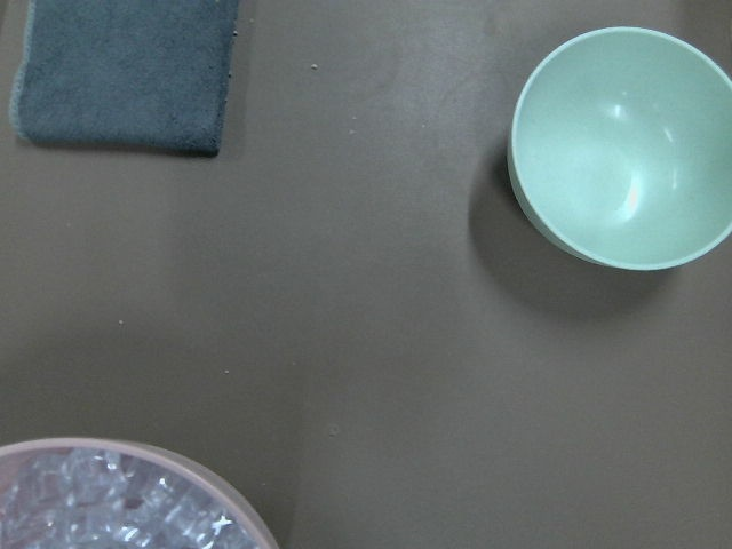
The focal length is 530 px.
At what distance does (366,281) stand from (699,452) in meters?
0.227

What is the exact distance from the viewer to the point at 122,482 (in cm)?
23.5

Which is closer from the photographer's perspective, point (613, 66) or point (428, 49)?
point (613, 66)

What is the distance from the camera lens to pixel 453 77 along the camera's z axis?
13.52 inches

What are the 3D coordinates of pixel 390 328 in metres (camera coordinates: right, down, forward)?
(0.014, 0.034, 0.322)

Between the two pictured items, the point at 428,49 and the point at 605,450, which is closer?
the point at 605,450

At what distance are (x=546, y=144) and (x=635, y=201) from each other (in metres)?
0.066

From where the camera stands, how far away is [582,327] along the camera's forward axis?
32.7cm

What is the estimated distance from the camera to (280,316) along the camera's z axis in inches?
12.63

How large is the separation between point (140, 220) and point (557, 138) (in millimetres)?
264

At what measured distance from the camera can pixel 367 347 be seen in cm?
32.1

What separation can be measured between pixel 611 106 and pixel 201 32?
260 mm

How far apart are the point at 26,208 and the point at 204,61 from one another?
14.1cm

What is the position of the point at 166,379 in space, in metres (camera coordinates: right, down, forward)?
(-0.119, 0.063, 0.314)

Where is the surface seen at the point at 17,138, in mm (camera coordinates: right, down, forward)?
(-217, -83, 327)

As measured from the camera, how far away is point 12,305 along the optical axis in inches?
12.41

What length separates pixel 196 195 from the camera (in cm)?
32.8

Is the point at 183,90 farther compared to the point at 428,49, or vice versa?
the point at 428,49

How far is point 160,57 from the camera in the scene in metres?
0.327

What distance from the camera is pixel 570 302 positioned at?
1.077 feet

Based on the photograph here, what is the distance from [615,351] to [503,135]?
152 millimetres
